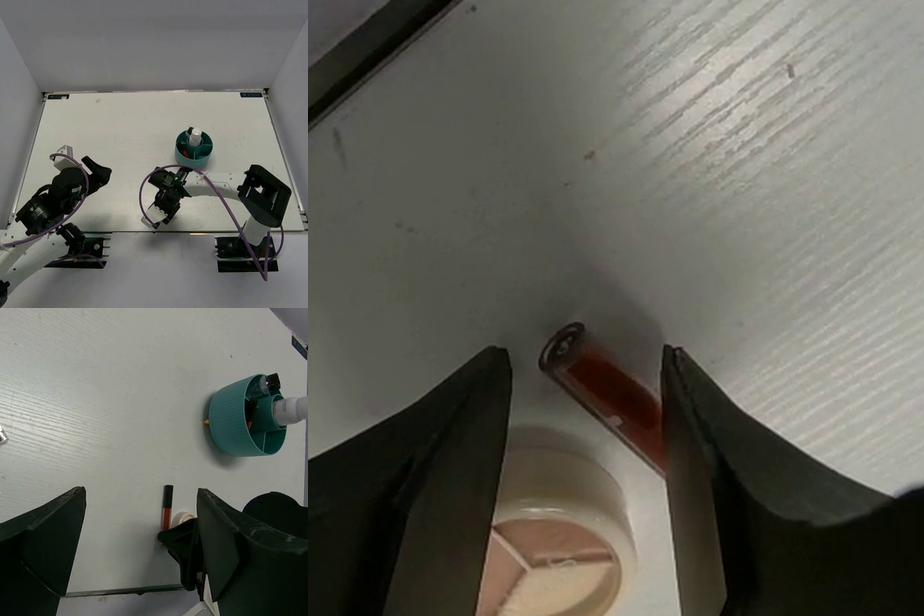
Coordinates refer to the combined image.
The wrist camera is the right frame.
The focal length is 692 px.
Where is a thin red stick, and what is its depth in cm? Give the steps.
Position in the image: (609, 389)
Edges: (597, 418), (633, 378)
Span in pixels = sqrt((633 - 597)**2 + (418 - 378)**2) = 54 px
Actual span ~ 1.1 cm
Distance = focal length * actual span / span in pixels = 692 * 1.1 / 54 = 14.1 cm
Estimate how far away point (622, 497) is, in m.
0.169
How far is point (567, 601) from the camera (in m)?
0.164
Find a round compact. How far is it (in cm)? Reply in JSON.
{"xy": [551, 565], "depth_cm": 15.8}
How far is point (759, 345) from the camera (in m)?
0.156
